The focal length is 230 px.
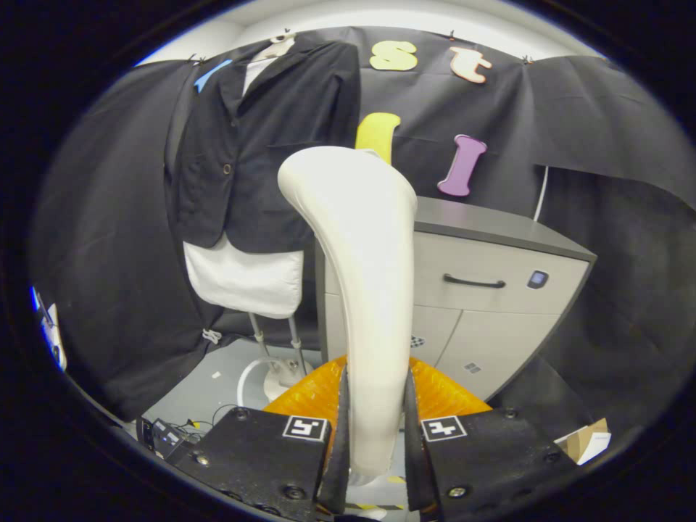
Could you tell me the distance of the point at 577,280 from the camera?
302mm

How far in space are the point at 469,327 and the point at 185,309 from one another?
152.9 centimetres

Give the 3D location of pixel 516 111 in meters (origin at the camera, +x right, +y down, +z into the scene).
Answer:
(0.678, -0.756, 0.578)

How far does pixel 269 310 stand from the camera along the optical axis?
529mm

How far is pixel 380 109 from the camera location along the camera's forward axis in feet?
2.334

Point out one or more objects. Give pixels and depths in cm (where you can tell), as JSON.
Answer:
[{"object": "white mannequin torso", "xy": [246, 278], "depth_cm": 49.4}, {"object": "white garment steamer", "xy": [362, 275]}, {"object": "black jacket", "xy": [265, 138], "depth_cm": 38.3}, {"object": "grey cabinet", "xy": [490, 290], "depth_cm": 35.5}]

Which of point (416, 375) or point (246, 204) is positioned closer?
point (416, 375)

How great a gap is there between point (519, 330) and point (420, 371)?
1.473 ft

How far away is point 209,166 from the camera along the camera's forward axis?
1.323 ft

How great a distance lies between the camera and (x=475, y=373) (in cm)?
48.0

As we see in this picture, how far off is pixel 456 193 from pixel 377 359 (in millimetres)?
939

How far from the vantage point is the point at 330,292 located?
425mm

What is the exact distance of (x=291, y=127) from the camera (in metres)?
0.374

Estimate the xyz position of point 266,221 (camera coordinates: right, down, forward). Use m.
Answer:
(-0.164, -0.089, 0.440)

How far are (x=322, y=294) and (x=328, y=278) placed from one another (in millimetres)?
45

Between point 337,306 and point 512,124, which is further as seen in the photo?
point 512,124

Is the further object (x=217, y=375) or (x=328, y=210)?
(x=217, y=375)

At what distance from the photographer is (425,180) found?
0.843 m
